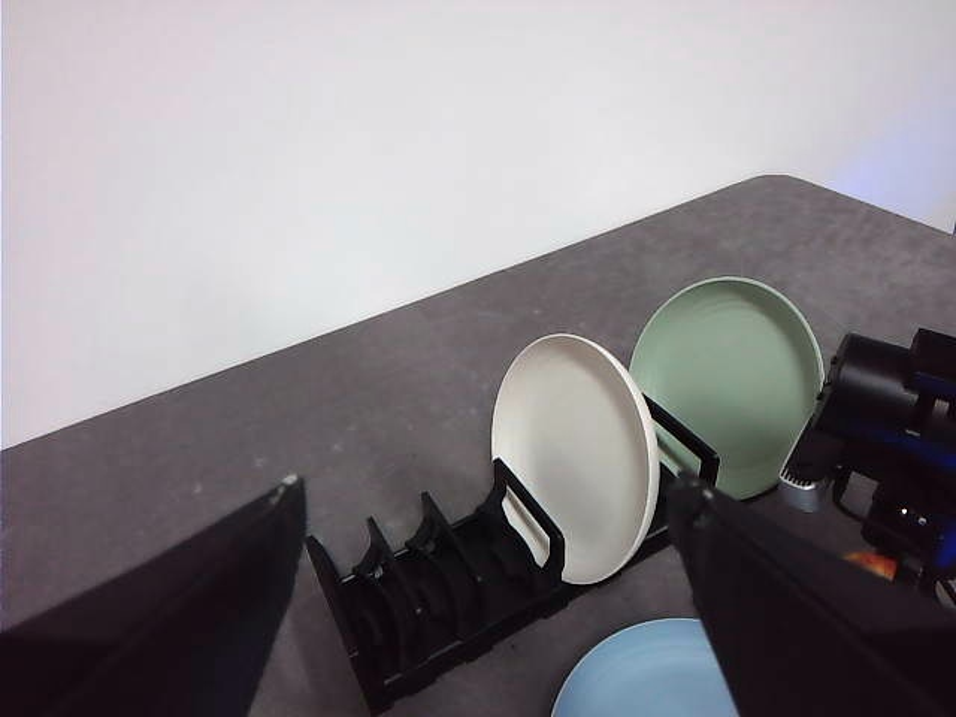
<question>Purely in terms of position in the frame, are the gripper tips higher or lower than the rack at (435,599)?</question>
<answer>In the frame, the gripper tips appear higher than the rack at (435,599).</answer>
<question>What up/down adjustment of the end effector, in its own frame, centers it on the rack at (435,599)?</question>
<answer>You'd move 301mm down.</answer>
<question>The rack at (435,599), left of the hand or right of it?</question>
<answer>I'm going with left.</answer>
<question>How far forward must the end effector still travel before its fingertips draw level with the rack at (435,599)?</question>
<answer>330mm along the approach axis.</answer>
